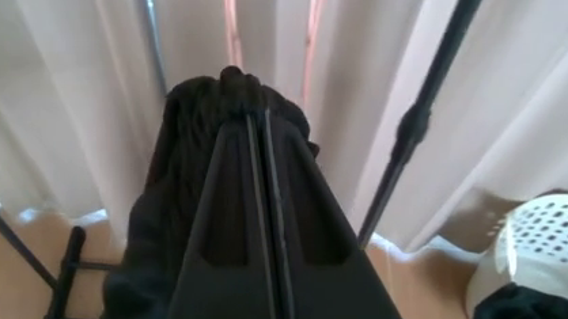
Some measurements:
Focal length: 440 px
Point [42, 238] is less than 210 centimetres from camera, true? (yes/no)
Yes
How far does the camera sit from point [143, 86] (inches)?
30.7 inches
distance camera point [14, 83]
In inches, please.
32.1 inches
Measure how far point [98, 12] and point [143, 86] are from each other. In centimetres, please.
14.7 centimetres
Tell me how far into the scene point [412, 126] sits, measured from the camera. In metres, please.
0.568 metres
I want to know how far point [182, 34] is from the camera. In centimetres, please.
68.6 centimetres
